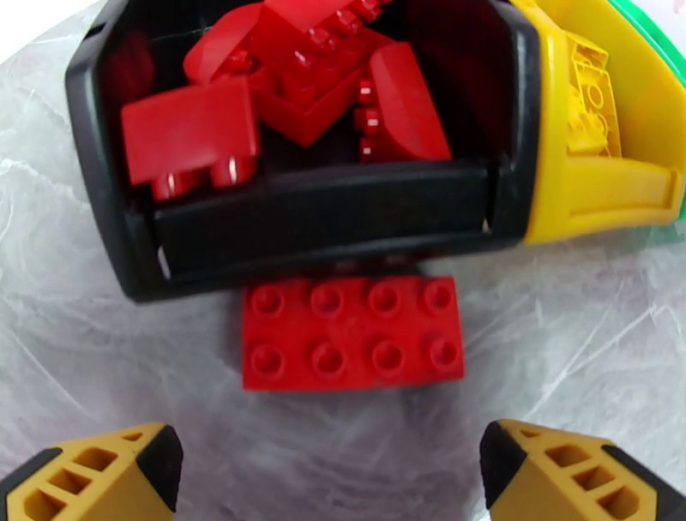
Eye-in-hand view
(1) how far r the fingers from the black bin at (326, 214)
A) 6 cm B) 3 cm C) 9 cm D) 4 cm
Solution: A
